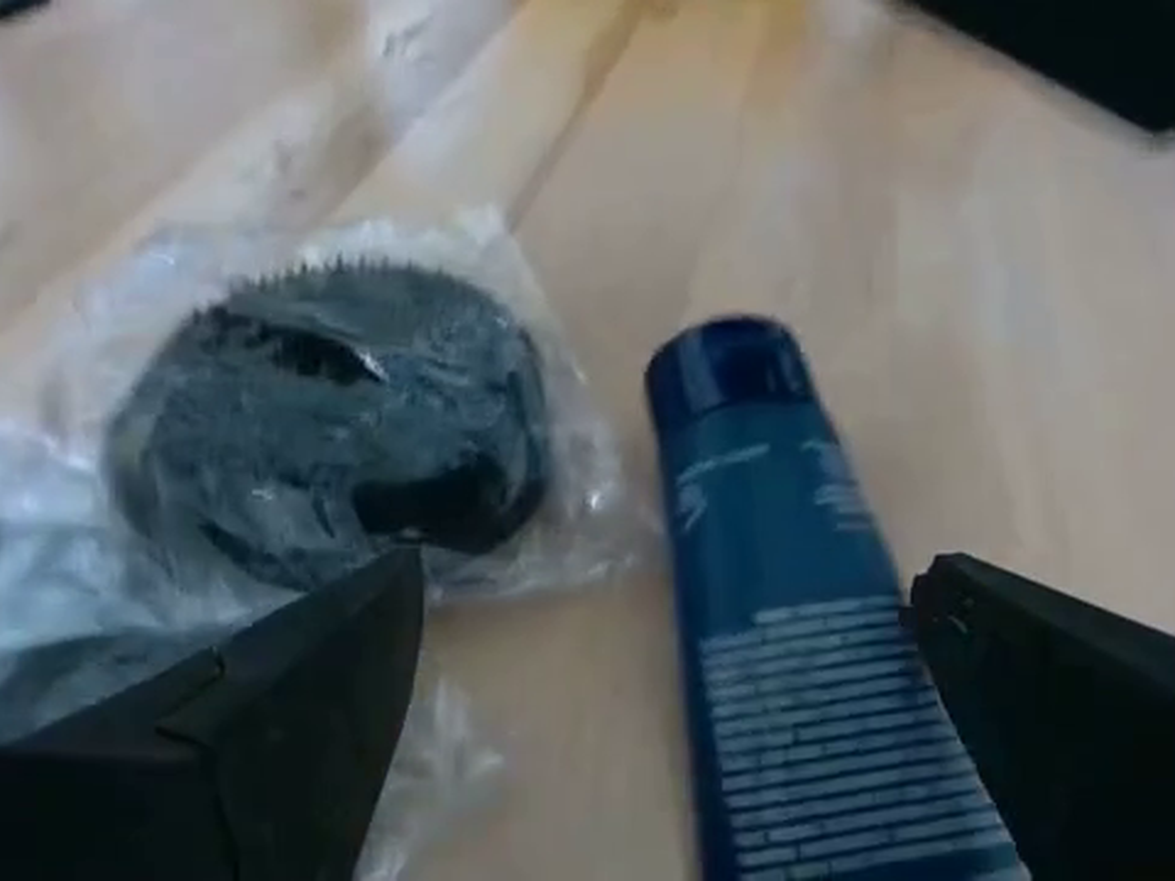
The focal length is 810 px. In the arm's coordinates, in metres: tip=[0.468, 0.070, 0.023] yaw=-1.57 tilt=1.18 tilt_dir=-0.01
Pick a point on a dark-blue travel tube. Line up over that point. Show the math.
Dark-blue travel tube: at (784, 610)
Going straight down, the gripper lands at: (658, 620)
Gap right in the image ≈ 0.014 m
Gap up in the image ≈ -0.005 m
Image right, in the arm's axes = (cos(yaw), sin(yaw)) = (cos(-1.57), sin(-1.57)) = (0.001, -1.000)
Image up, in the arm's axes = (-sin(yaw), cos(yaw)) = (1.000, 0.001)
Move = gap right × image right + gap up × image up = 0.014 × (0.001, -1.000) + (-0.005) × (1.000, 0.001) = (-0.005, -0.014) m
New position = tip + move = (0.468, 0.070) + (-0.005, -0.014) = (0.463, 0.056) m
Length of the move = √((-0.005)² + (-0.014)²) = 0.015 m
Lined up already (within 0.02 m)? 0.015 < 0.02, so yes
